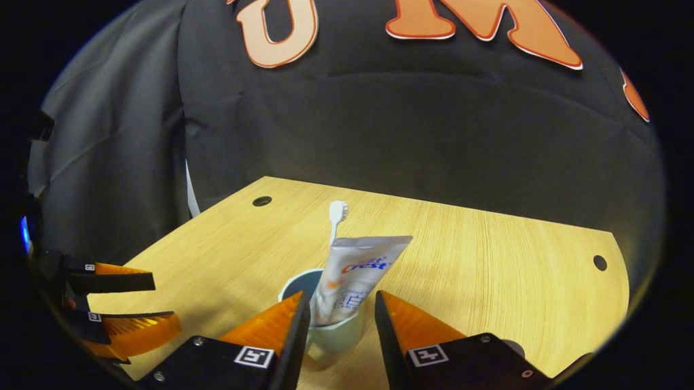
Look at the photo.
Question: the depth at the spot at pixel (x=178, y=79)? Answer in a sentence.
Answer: Along the camera's viewing axis, the spot at pixel (x=178, y=79) is 0.415 metres out.

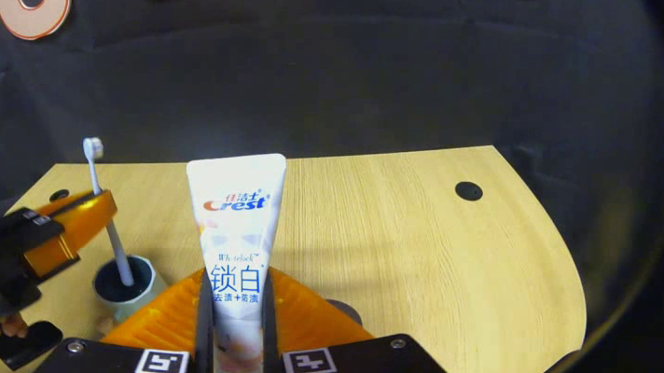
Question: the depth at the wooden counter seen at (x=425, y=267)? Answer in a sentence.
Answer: Along the camera's viewing axis, the wooden counter seen at (x=425, y=267) is 0.371 metres out.

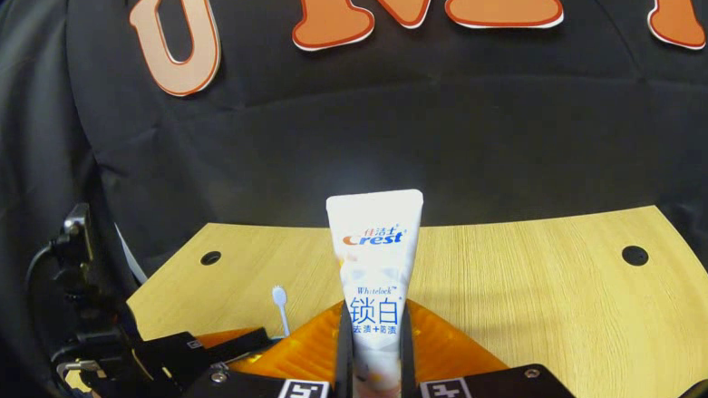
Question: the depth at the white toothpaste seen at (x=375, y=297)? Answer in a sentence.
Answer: Along the camera's viewing axis, the white toothpaste seen at (x=375, y=297) is 0.126 metres out.

